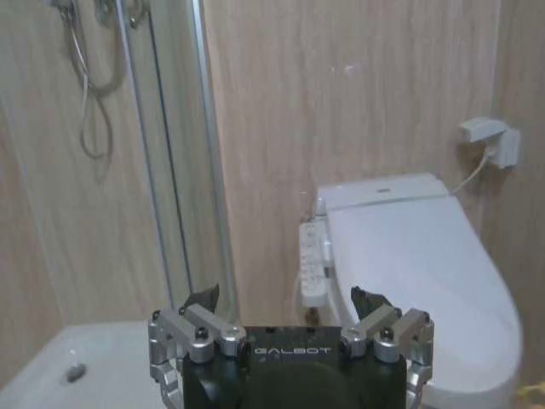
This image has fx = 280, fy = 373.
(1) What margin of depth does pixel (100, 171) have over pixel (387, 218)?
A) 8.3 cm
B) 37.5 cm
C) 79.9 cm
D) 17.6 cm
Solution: B
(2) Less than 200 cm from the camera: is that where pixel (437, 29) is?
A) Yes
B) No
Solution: A
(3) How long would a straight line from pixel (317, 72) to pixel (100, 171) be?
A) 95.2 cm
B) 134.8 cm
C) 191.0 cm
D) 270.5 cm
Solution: A
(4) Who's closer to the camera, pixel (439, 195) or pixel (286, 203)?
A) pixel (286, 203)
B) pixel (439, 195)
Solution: B
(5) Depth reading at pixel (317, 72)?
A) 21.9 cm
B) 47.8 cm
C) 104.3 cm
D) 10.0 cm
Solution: C
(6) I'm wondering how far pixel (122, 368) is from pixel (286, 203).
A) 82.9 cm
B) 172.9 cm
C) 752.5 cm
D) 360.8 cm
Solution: A
